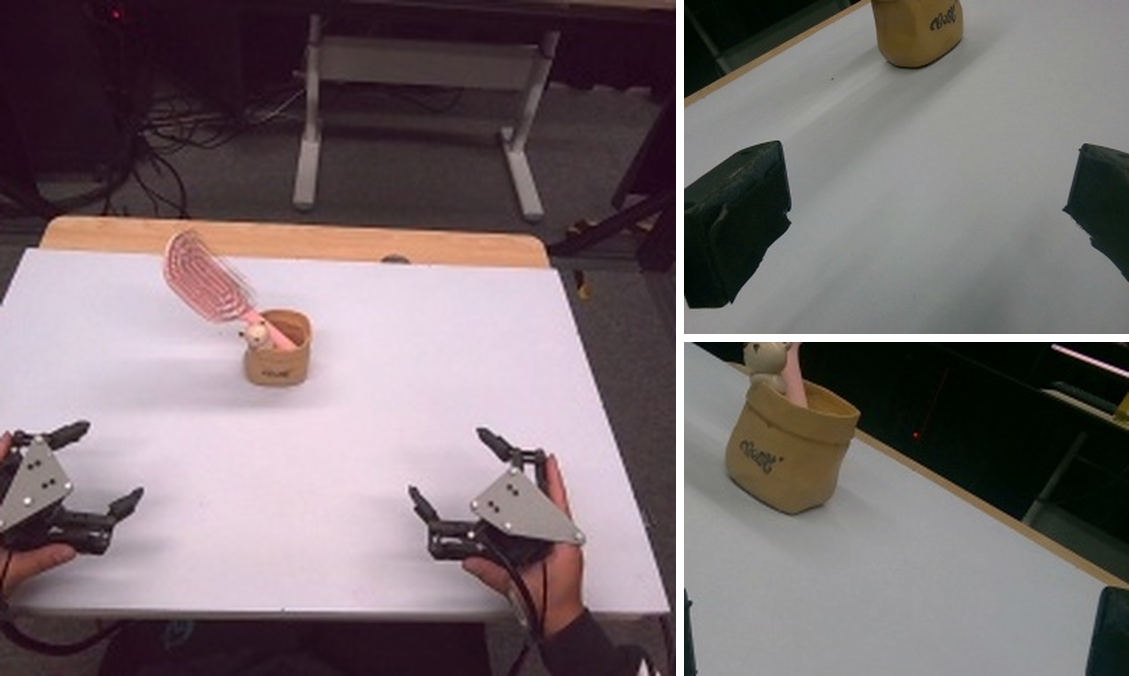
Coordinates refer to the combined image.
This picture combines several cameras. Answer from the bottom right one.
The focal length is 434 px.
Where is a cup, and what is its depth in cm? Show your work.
Pixel: (790, 446)
Opposite edges: (736, 425), (841, 463)
Apparent size = sqrt((841 - 736)^2 + (463 - 425)^2) = 112 px
Real size ≈ 7.8 cm
Distance = focal length * real size / apparent size = 434 * 7.8 / 112 = 30.2 cm
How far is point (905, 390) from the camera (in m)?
1.636
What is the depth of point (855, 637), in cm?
23.2
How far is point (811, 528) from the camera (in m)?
0.310
